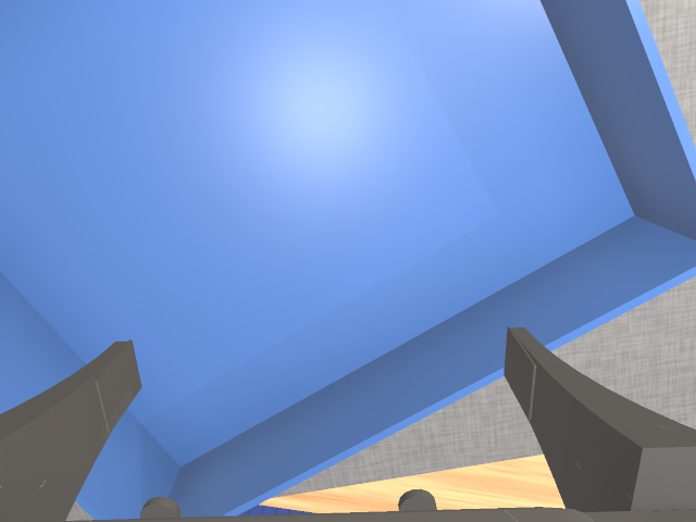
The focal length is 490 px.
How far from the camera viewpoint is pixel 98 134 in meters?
0.25

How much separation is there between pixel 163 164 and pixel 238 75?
0.06 meters

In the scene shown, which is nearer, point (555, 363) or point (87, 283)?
point (555, 363)

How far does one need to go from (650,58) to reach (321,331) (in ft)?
0.66

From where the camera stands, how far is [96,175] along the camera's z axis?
0.25 m

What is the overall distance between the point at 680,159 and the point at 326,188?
0.16m

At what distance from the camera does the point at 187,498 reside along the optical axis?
278mm

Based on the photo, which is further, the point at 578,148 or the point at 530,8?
the point at 578,148

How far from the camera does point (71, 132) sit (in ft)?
0.81

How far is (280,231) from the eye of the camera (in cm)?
26.6

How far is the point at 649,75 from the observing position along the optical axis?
18.5 centimetres

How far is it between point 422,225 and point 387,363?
0.267 feet

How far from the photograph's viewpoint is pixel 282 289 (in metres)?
0.28

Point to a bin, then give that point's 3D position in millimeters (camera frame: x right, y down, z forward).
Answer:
[319, 215], at (-16, -24, 264)

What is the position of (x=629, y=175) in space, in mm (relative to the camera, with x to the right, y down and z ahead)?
(142, -43, 247)

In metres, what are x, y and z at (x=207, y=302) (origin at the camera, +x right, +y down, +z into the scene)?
(-0.080, 0.024, 0.279)

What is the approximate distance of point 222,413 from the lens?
11.94 inches

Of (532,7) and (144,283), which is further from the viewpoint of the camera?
(144,283)
